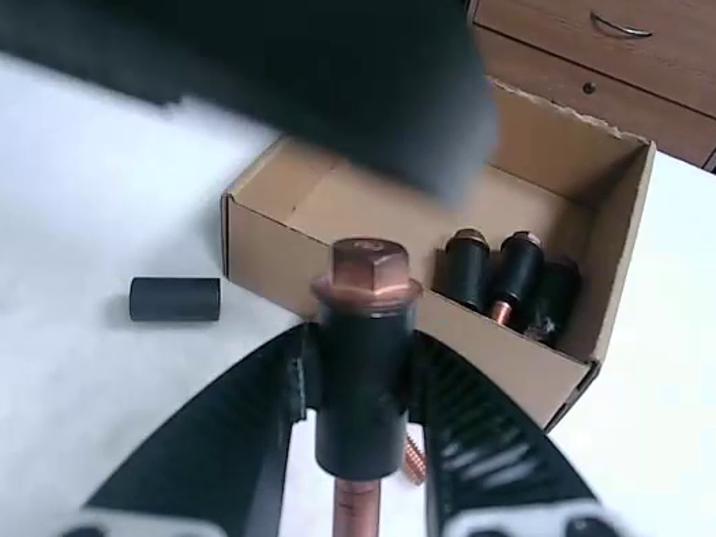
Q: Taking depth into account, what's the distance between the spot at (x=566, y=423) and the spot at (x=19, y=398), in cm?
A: 21.1
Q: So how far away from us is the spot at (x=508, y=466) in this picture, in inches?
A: 3.6
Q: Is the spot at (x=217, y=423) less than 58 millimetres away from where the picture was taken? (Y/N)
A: N.
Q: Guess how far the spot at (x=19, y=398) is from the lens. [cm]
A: 23.0
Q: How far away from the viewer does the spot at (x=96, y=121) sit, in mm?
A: 338
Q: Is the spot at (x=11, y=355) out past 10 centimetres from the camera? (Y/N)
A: Y.
